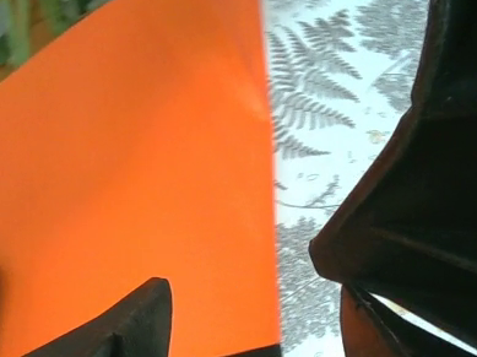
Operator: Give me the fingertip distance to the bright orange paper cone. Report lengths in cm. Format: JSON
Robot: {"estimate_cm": 15.2}
